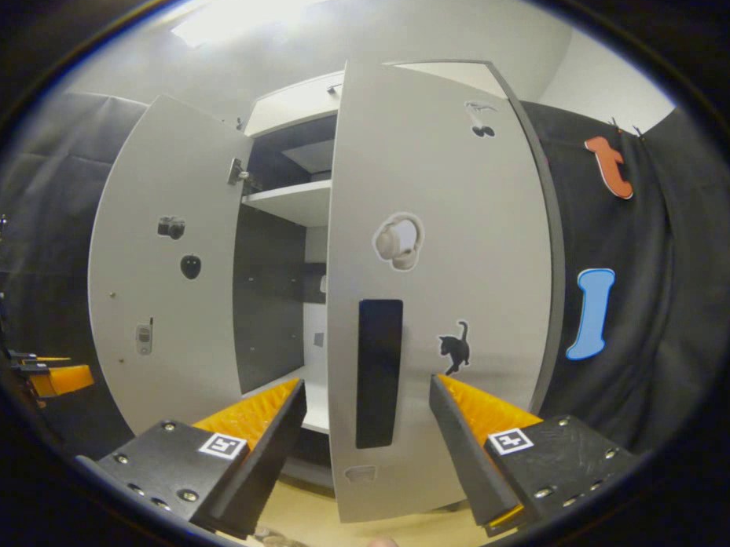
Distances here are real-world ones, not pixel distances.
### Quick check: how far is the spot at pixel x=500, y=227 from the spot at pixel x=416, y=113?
6.6 inches.

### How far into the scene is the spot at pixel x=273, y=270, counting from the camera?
21.2 inches.

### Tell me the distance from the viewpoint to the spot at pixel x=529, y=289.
9.5 inches.

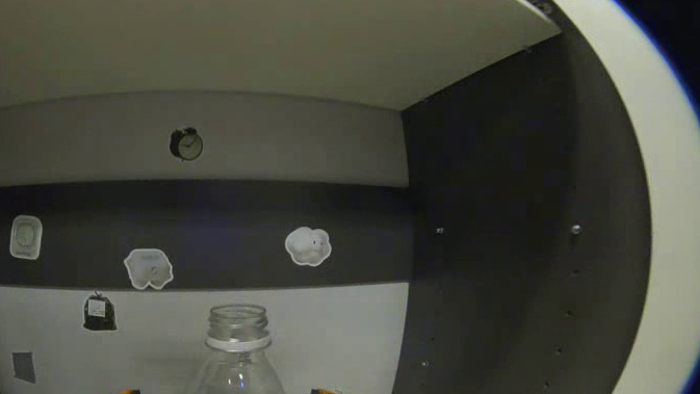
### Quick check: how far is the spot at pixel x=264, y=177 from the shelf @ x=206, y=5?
7.2 inches.

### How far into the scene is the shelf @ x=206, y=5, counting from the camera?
6.9 inches.

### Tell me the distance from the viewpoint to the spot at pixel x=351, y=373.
12.0 inches.

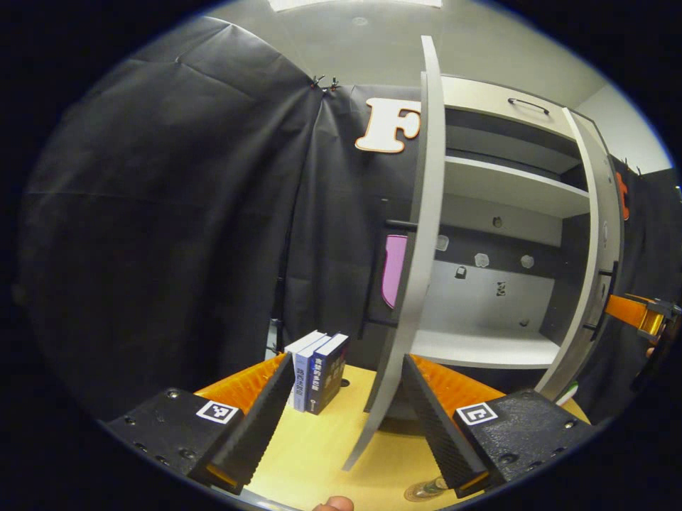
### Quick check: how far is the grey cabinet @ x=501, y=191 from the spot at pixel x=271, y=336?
35.0 inches.

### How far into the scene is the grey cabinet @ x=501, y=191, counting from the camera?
18.2 inches.

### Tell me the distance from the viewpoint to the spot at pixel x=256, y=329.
26.3 inches.

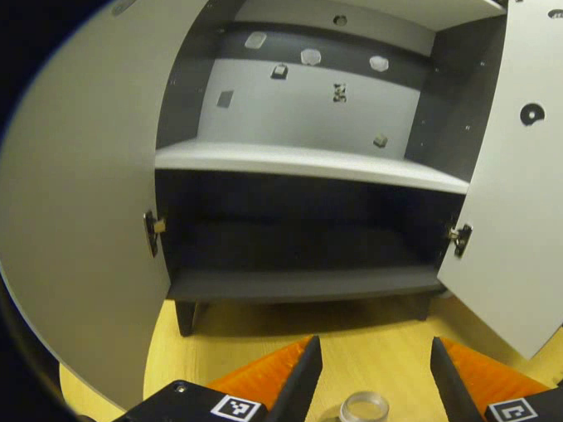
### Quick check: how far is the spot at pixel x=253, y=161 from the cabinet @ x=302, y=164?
2.2 inches.

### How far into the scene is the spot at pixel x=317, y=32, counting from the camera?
17.9 inches.

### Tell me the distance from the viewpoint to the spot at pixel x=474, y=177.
11.9 inches.

